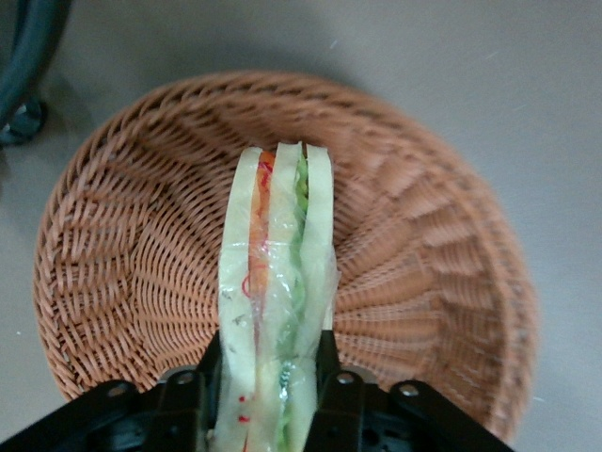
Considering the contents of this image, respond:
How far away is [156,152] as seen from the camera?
0.213 m

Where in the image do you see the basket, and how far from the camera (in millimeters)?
(422, 254), 219 millimeters

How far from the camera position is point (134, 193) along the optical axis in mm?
232

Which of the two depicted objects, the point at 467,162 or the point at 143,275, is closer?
the point at 467,162

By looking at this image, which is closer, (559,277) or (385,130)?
(385,130)

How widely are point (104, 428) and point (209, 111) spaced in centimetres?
14.7

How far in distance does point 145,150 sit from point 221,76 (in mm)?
66

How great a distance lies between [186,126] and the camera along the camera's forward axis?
197 mm

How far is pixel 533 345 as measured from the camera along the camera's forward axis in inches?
7.12

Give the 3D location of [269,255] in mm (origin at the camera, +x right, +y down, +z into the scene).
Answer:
(-14, 10, 150)

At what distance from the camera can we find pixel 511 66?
0.655 feet

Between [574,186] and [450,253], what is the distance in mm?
85

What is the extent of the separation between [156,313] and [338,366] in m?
0.184

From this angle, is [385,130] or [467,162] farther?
[467,162]

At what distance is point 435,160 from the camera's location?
0.553 ft

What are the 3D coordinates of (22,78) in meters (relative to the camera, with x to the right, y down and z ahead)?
(-0.189, -0.102, 0.244)

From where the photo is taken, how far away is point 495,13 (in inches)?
7.68

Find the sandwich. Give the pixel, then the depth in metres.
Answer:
(277, 274), 0.149 metres

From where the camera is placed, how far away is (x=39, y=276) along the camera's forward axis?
22.4cm
